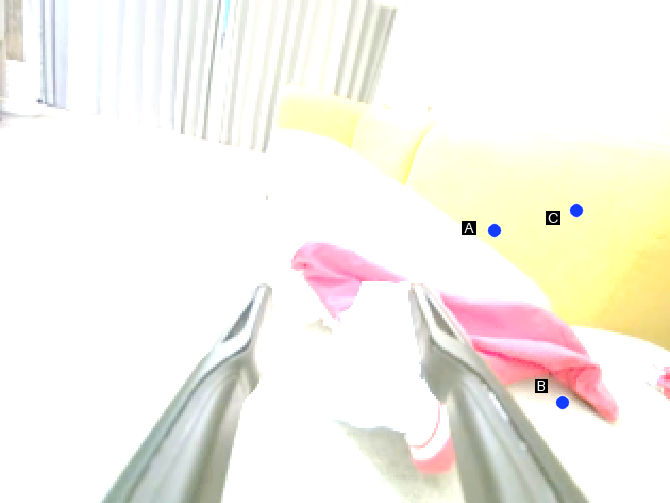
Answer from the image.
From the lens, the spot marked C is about 0.733 m away.
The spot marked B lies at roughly 0.296 m from the camera.
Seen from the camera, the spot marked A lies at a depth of 0.965 m.
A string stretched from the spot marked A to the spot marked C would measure 0.246 m.
